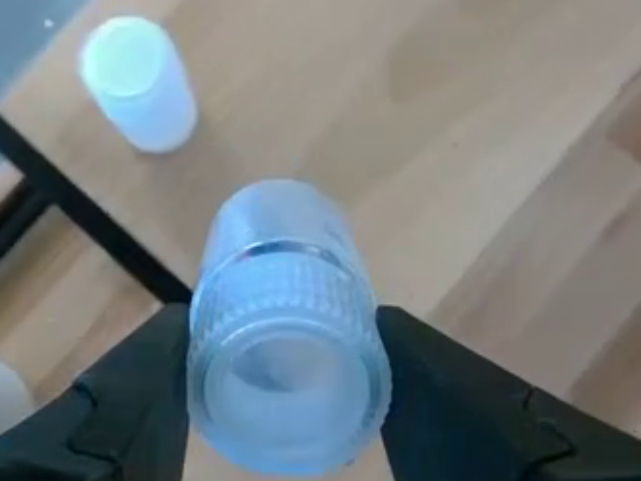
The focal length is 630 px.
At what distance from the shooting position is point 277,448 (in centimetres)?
9.6

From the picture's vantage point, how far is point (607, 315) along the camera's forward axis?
1.330 ft

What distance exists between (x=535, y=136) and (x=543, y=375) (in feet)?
0.623

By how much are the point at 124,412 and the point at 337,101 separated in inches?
8.23

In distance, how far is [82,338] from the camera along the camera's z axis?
1.252 ft

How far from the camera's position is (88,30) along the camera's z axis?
0.255 meters

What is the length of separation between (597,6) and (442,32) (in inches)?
2.48

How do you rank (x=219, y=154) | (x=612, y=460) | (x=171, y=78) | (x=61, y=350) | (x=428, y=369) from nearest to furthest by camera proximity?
(x=612, y=460)
(x=428, y=369)
(x=171, y=78)
(x=219, y=154)
(x=61, y=350)

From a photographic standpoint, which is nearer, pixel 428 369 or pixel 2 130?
pixel 428 369

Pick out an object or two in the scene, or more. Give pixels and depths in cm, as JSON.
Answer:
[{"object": "white bottle", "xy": [287, 336], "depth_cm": 9.2}]

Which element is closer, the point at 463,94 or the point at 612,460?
the point at 612,460

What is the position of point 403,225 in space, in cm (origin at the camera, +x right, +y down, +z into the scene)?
(3.2, -0.6, 25.5)

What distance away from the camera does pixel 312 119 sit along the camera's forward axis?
25.8cm

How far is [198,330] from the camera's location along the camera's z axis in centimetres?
9.5

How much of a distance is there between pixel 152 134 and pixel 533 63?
0.512ft

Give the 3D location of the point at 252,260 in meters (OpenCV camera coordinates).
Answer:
(-0.012, 0.003, 0.104)

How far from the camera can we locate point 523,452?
64 millimetres

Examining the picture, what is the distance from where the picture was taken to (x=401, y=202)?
25.6 cm
